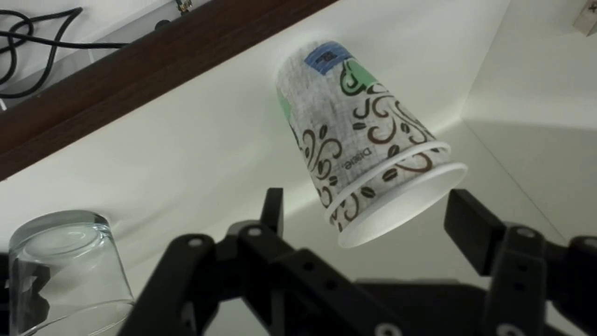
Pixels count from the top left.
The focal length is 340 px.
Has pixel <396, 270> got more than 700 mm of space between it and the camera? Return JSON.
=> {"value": false}
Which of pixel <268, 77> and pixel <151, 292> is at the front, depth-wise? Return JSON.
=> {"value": "pixel <151, 292>"}
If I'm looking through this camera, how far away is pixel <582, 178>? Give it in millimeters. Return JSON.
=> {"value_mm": 350}
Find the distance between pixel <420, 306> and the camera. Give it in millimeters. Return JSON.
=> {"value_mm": 87}
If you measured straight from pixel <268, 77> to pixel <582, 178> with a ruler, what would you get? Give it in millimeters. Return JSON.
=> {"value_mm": 335}
